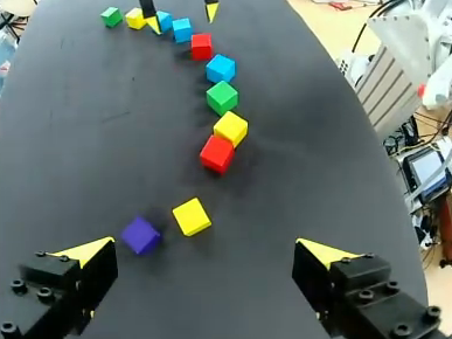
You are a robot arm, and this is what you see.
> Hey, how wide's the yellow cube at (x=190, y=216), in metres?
0.030 m.
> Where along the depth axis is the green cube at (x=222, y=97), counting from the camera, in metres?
0.312 m.
